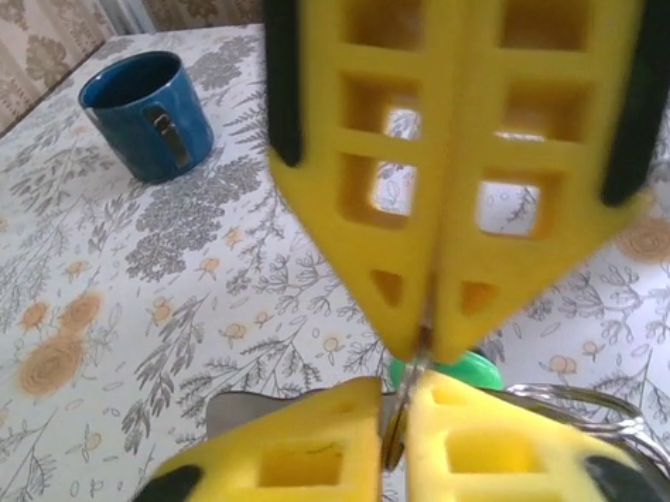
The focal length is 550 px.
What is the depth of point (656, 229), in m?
0.352
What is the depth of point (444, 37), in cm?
6.6
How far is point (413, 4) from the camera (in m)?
0.074
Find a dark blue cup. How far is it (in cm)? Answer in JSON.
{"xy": [140, 102], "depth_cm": 42.9}
